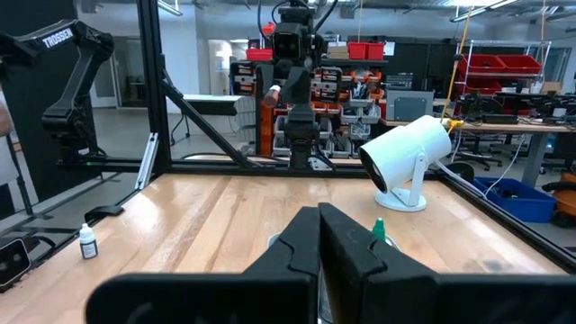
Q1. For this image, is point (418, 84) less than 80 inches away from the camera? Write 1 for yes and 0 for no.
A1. 0

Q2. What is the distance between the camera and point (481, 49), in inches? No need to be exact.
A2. Around 166 inches.

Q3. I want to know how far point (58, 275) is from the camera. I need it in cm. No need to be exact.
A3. 37 centimeters from the camera.

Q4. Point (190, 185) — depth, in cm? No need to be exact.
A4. 69 centimeters, roughly.

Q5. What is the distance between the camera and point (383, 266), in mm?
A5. Point (383, 266) sits about 61 millimeters away.

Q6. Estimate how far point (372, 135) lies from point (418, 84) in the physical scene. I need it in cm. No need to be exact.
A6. Around 217 centimeters, point to point.

